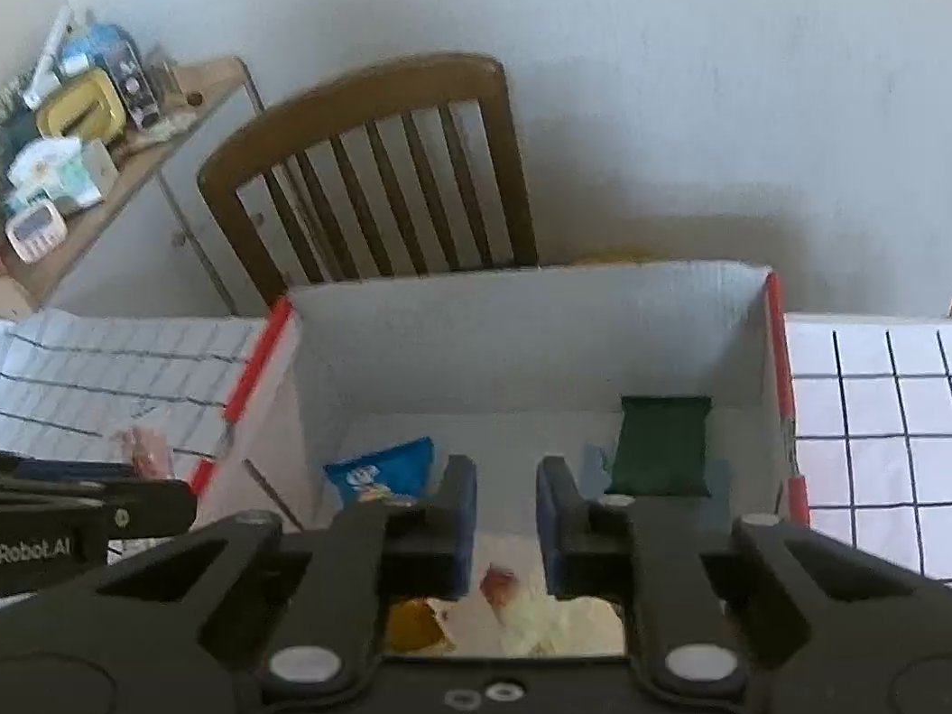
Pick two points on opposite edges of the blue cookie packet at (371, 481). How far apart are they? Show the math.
Physical span ≈ 5.6 cm
Opposite edges: (338, 491), (430, 465)
Apparent span = √((430 - 338)² + (491 - 465)²) = 96 px
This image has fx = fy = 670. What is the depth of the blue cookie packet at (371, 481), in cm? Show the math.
Depth = focal length × physical span / apparent span = 670 × 5.6 / 96 = 39.1 cm
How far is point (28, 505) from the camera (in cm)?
11.0
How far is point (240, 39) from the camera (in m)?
1.056
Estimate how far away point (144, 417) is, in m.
0.505
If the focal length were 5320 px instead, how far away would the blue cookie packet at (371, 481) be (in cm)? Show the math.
Depth = focal length × physical span / apparent span = 5320 × 5.6 / 96 = 310.3 cm
